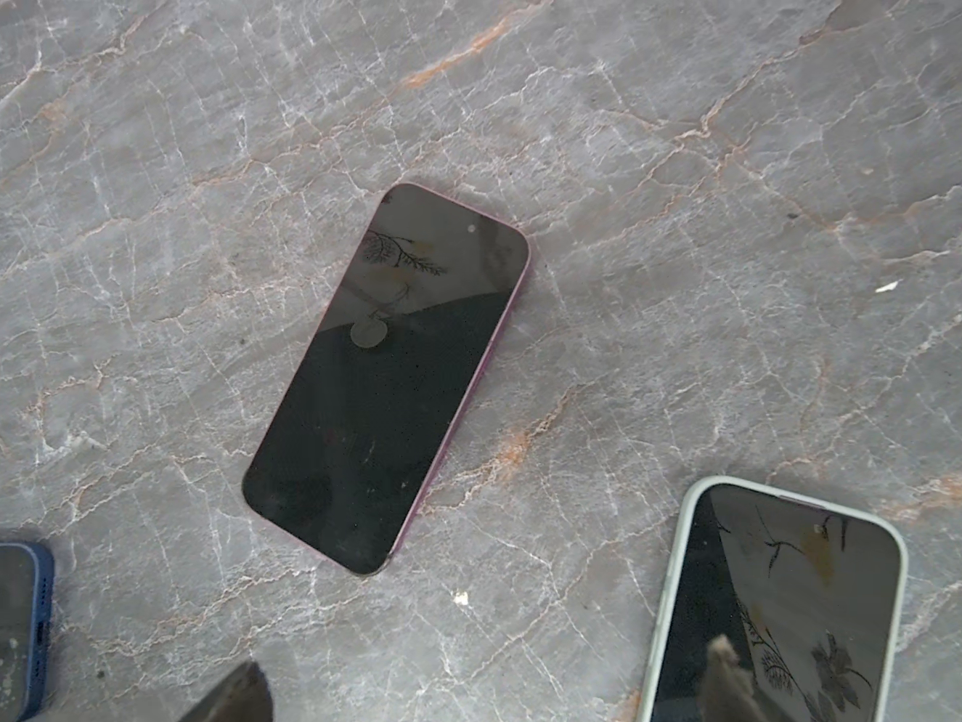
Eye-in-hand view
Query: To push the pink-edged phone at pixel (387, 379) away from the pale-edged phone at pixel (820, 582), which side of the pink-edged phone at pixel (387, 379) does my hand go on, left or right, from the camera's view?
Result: right
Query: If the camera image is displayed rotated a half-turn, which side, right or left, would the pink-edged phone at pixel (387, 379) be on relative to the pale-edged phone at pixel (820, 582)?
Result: right
